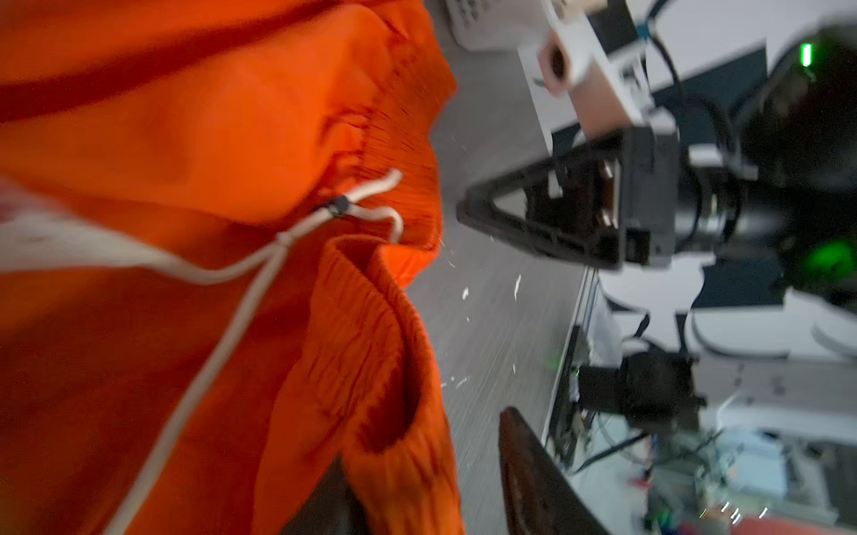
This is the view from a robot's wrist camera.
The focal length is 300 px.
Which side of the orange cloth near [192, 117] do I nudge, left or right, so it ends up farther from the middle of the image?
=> right
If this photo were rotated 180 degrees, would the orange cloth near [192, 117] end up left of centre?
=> no
